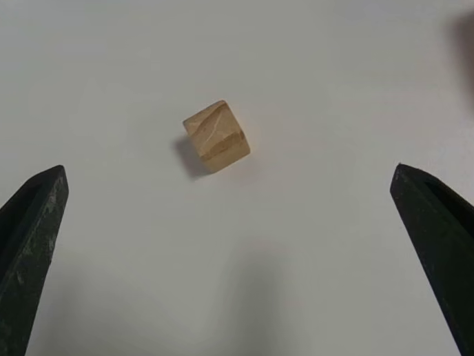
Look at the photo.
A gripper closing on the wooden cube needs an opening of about 2.7 cm.
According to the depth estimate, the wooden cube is 22.3 cm from the camera.
